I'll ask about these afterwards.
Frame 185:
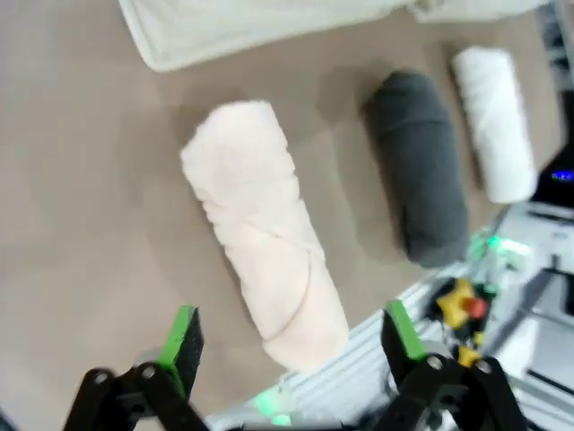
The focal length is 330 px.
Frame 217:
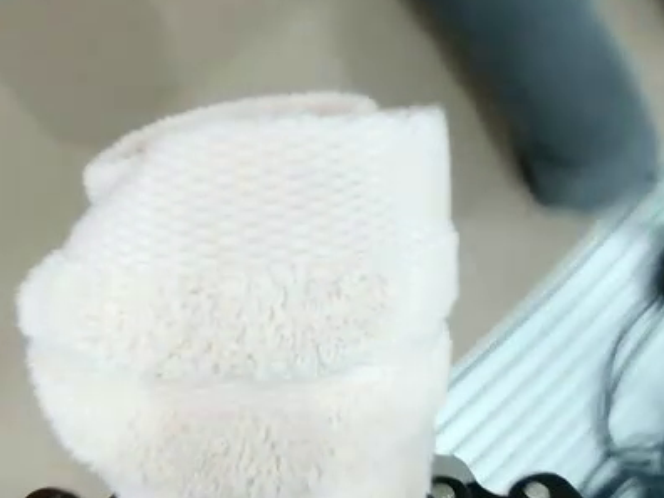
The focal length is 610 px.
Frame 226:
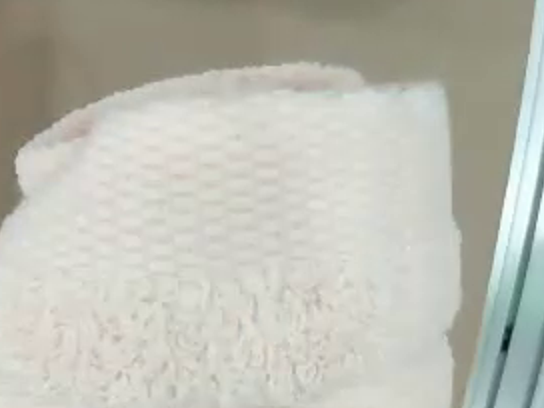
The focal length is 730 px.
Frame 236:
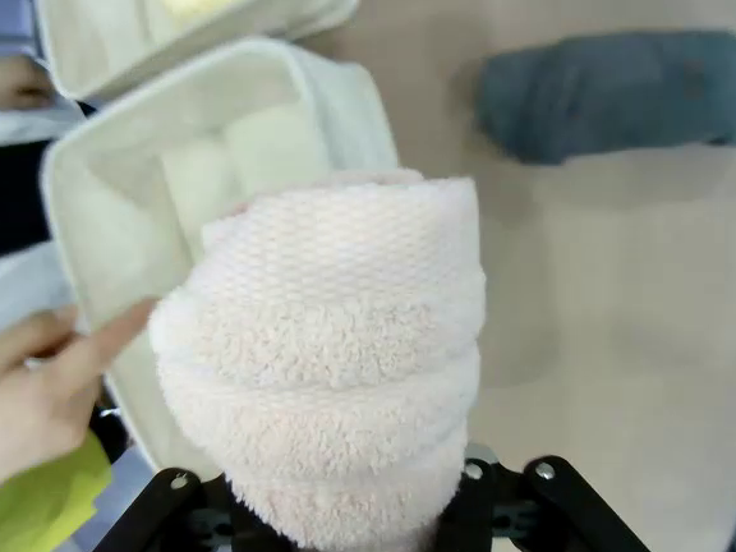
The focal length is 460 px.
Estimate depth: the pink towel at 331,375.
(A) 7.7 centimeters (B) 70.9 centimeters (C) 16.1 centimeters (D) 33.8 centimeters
A
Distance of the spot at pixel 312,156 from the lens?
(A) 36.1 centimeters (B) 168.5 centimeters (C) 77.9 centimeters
A
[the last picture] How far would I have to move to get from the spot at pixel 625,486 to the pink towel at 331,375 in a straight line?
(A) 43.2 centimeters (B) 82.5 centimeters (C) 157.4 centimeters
A
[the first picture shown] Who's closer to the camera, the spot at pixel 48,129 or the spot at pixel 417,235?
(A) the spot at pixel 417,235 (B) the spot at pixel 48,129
B
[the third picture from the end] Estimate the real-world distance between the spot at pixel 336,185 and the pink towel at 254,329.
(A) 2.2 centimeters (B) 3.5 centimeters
A
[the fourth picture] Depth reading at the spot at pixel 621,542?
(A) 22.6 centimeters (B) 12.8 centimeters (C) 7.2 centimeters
C
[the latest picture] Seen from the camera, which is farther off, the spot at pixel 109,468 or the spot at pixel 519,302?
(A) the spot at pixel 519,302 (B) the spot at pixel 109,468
B
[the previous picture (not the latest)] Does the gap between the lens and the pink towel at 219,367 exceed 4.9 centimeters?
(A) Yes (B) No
A
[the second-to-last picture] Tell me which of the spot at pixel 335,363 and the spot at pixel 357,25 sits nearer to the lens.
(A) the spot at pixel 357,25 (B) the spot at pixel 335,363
B
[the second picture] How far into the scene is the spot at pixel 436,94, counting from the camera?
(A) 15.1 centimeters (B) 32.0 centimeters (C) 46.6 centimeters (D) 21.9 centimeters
B
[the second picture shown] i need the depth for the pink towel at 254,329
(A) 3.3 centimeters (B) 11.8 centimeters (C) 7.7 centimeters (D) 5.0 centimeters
C
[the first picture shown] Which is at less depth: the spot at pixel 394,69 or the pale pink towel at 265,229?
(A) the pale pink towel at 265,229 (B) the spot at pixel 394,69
A
